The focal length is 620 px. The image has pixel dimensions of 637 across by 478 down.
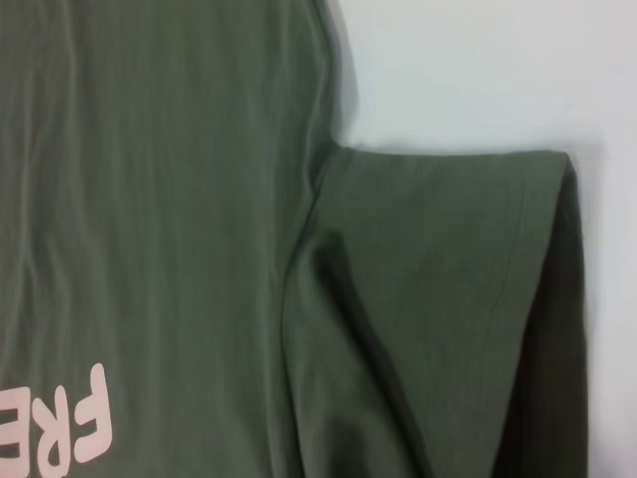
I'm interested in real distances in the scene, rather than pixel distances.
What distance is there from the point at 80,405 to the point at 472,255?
0.23 meters

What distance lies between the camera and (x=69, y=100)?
39.7cm

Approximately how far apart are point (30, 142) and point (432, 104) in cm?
30.0

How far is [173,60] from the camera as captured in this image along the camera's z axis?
1.105 feet

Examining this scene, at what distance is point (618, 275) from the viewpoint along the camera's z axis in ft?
0.61

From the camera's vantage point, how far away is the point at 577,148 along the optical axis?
20.0 centimetres

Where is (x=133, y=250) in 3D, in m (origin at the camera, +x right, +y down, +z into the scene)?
(-0.098, 0.006, 0.330)

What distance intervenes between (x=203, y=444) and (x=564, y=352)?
0.16 meters

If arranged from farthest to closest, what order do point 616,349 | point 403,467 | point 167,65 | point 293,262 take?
point 167,65, point 293,262, point 403,467, point 616,349

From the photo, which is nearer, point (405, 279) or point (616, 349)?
point (616, 349)

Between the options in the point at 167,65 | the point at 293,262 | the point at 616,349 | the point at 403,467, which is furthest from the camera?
the point at 167,65

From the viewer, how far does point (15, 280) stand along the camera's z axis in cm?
40.1

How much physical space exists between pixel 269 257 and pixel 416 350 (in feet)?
0.25

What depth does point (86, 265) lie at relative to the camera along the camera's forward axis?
0.35 metres

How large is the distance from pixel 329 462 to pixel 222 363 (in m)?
0.07

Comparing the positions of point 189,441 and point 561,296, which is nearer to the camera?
point 561,296

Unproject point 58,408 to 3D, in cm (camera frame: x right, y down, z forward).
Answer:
(-14.5, 9.4, 34.8)

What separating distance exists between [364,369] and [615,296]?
0.09 meters

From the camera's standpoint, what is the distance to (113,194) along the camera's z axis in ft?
1.15

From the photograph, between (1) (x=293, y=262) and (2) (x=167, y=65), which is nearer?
(1) (x=293, y=262)

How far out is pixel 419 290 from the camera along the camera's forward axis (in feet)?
0.73

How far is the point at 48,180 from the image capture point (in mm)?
396

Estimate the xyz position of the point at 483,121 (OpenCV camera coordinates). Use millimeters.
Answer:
(59, -42, 222)
